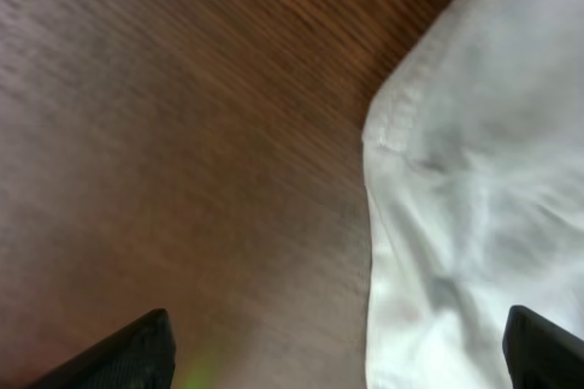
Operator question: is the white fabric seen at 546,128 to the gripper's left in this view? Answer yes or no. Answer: no
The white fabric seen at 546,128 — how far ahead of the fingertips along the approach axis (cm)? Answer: ~3.4 centimetres
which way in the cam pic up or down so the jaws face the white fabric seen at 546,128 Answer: up
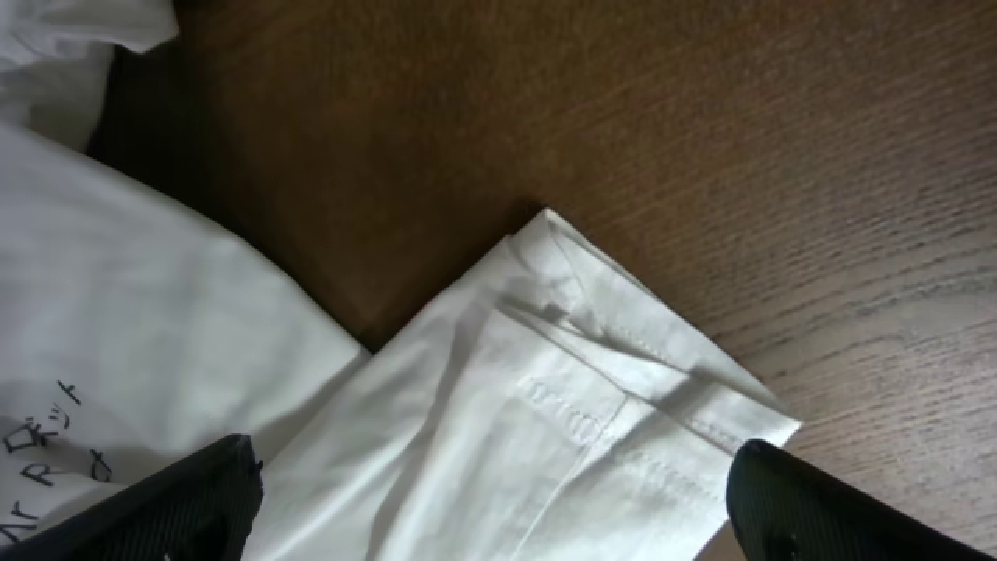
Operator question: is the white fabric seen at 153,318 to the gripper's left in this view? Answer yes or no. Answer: yes
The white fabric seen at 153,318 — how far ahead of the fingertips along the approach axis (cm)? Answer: ~10.0 centimetres
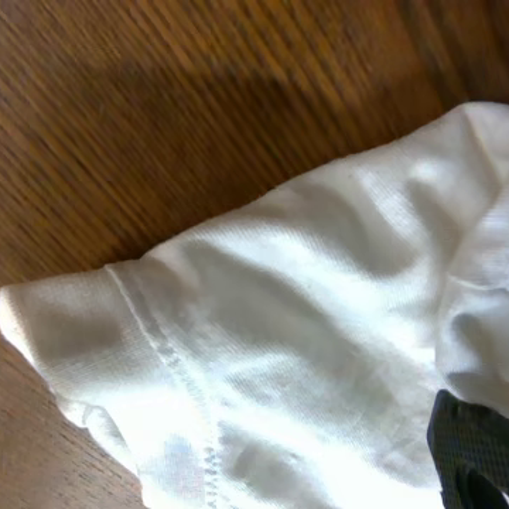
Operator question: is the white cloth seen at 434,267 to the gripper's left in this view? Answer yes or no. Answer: no
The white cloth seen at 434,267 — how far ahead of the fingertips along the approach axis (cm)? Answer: ~1.2 centimetres
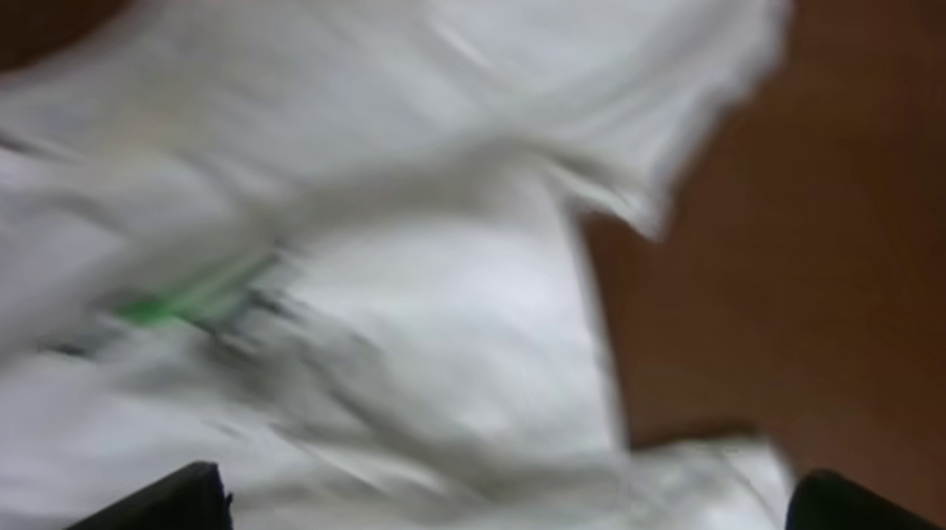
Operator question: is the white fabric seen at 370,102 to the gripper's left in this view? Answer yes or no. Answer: yes
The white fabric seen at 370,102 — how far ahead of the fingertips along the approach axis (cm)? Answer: ~28.8 centimetres
